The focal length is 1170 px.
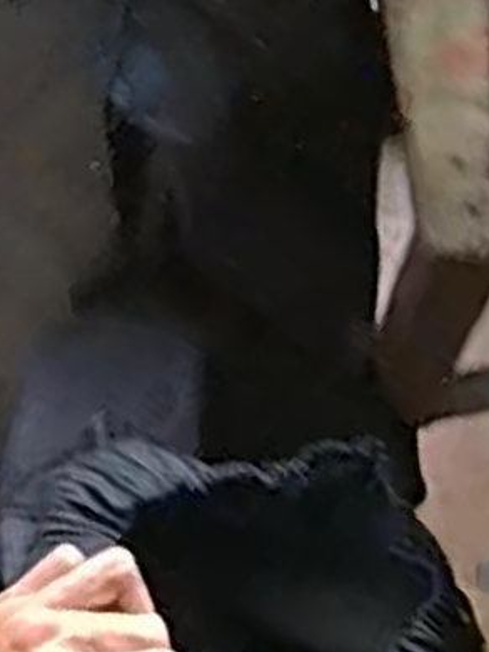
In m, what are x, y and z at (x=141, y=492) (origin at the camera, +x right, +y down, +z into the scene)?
(-0.052, 0.082, 0.603)

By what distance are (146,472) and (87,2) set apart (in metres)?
0.482

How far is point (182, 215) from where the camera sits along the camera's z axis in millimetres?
946

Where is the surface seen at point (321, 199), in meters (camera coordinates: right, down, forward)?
(0.061, -0.101, 0.929)

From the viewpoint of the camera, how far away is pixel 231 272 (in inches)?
36.98

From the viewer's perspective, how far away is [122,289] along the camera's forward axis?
974mm

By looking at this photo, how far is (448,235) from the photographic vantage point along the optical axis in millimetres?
653

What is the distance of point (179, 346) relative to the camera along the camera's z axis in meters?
0.948

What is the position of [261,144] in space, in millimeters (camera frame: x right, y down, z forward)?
(13, -146, 931)

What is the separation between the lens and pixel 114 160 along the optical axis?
0.959 metres

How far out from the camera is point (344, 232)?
36.92 inches

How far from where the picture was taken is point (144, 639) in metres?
0.518

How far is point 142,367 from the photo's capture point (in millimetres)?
958
